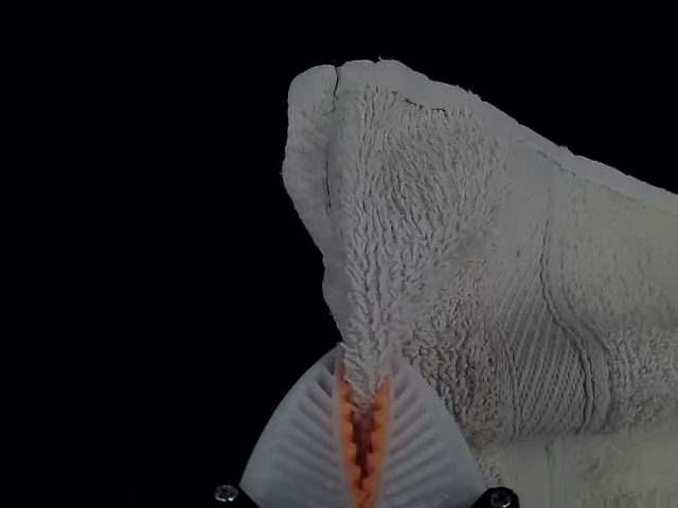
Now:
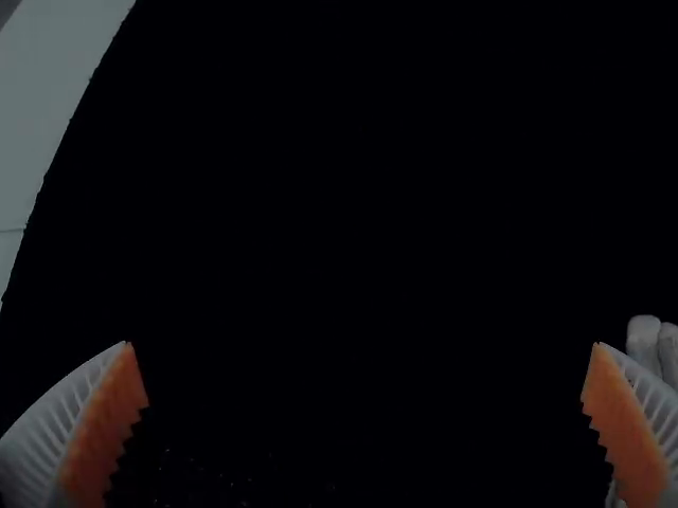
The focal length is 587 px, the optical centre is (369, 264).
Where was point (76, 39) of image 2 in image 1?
out of view
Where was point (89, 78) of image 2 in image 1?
out of view
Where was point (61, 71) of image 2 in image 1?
out of view
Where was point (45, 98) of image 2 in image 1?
out of view
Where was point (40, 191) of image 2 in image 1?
out of view
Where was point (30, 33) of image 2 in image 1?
out of view
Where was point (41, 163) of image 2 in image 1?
out of view
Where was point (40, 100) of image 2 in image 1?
out of view
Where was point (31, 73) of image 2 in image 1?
out of view
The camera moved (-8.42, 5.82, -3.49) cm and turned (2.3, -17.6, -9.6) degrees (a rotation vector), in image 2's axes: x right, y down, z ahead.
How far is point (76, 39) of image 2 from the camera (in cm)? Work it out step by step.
Same point in image 1: out of view, so can't triangulate
Depth ≈ 36.7 cm
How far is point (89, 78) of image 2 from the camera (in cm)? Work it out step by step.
Same point in image 1: out of view, so can't triangulate
Depth ≈ 33.4 cm
